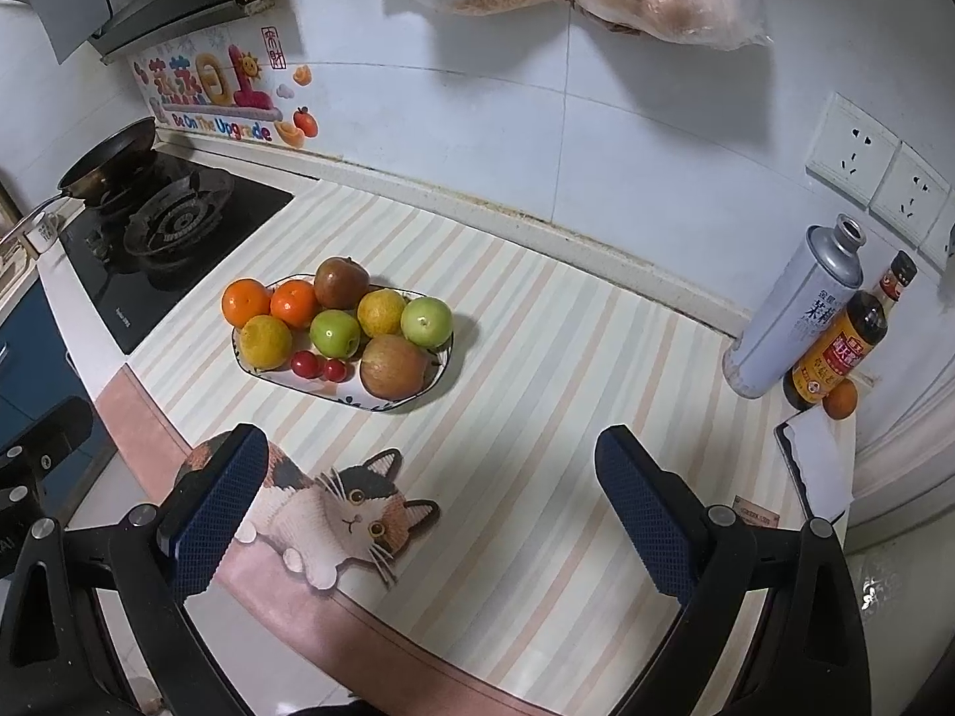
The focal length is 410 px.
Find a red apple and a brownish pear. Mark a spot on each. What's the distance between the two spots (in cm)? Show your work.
Red apple: pixel (395, 366), depth ≈ 39.1 cm
Brownish pear: pixel (342, 282), depth ≈ 45.6 cm
Gap in the image plane ≈ 10.9 cm
Depth gap = 45.6 − 39.1 = 6.5 cm
Straight-line distance = √(gap in the image plane² + depth gap²) = √(10.9² + 6.5²) = 12.7 cm
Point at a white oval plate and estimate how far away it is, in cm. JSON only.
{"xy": [410, 401], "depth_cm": 43.8}
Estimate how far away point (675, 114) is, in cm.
31.6
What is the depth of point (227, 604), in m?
0.899
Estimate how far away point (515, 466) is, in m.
0.383
